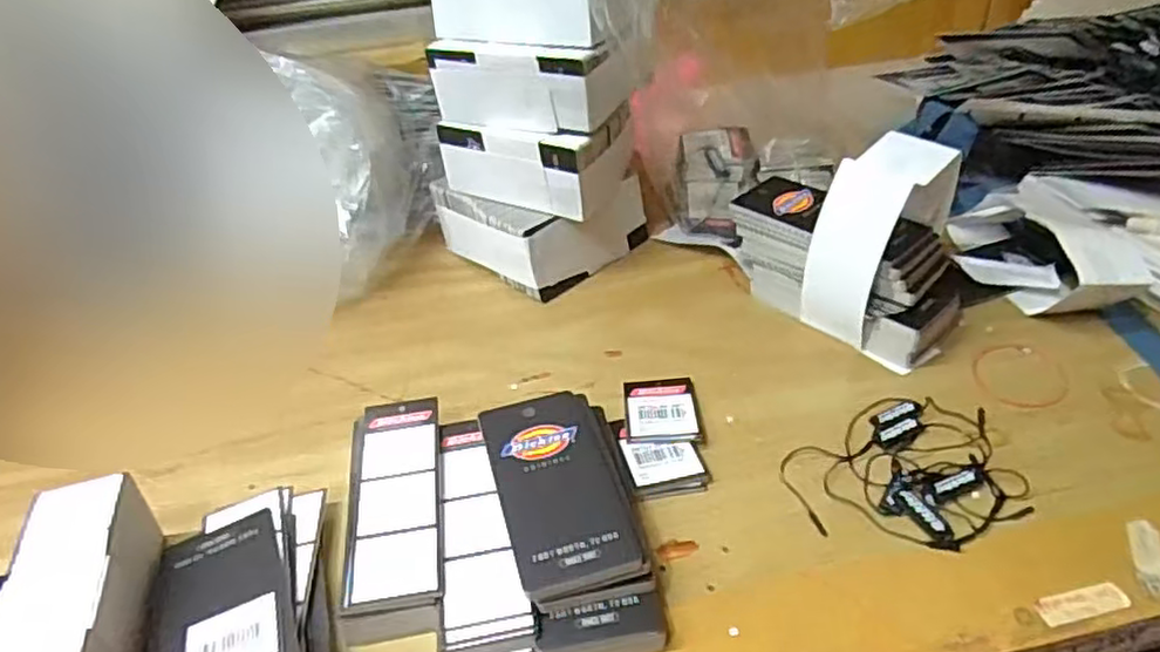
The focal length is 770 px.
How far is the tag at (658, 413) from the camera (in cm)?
41.3
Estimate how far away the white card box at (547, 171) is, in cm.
52.3
